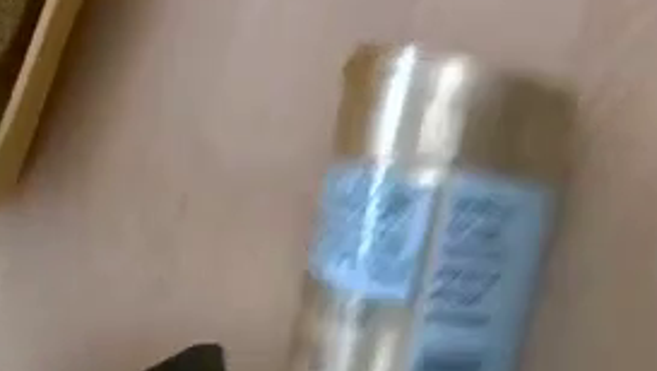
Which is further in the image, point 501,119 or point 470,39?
point 470,39

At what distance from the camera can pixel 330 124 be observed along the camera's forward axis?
237mm

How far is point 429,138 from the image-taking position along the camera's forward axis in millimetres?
178

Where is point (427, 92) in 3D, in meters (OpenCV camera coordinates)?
(0.023, -0.021, 0.178)

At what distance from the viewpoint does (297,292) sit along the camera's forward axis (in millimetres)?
243

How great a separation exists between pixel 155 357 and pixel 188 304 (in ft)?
0.069

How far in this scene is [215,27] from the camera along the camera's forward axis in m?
0.239

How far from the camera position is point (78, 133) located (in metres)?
0.246

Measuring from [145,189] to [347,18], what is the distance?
8.0 cm

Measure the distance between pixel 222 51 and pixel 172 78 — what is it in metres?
0.017

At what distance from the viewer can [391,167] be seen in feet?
0.593

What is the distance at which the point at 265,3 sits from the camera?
0.237 metres

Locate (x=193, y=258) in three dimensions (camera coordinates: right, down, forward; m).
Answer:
(-0.041, 0.023, 0.246)

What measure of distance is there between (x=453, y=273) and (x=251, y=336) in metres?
0.090

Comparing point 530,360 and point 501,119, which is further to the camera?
point 530,360

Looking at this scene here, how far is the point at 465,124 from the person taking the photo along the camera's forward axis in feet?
0.580
